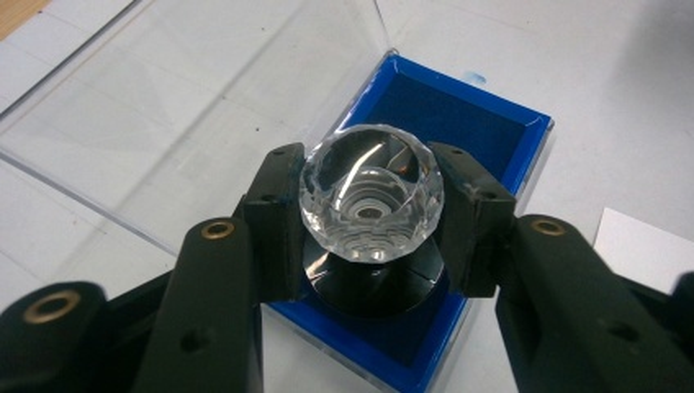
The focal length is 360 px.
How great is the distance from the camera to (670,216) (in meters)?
0.155

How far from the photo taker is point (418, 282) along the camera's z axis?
11.1 cm

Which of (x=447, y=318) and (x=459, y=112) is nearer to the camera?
(x=447, y=318)

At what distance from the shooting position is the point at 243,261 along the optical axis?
67mm

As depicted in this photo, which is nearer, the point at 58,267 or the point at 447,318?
the point at 447,318

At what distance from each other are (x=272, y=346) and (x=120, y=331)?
3.35 inches

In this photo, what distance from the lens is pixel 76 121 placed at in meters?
0.192

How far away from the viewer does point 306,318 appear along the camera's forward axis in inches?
5.15

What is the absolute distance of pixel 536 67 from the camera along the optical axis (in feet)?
0.630

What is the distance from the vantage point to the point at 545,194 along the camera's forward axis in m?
0.162

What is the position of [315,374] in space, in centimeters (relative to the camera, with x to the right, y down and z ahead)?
(-1.3, 6.8, 13.7)

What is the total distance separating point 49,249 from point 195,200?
6.9cm

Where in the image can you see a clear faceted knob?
[372, 192]

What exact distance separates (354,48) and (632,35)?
0.156 metres

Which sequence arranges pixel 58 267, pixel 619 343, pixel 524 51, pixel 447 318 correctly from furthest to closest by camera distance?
pixel 524 51
pixel 58 267
pixel 447 318
pixel 619 343

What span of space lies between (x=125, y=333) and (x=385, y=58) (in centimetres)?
15.8

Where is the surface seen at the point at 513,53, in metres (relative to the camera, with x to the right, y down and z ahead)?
(0.092, -0.080, 0.197)

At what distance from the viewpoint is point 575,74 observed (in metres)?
0.189
